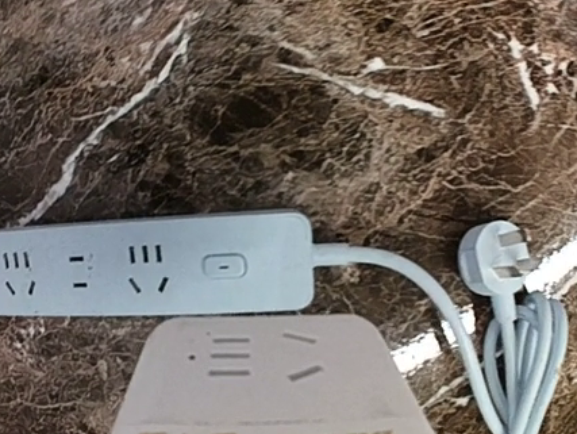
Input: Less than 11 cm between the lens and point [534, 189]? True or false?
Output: false
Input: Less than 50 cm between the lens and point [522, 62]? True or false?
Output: true
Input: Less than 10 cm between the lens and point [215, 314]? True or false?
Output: false
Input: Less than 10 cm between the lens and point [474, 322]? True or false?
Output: false
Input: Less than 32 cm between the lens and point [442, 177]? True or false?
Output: true
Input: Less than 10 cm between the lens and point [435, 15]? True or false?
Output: false
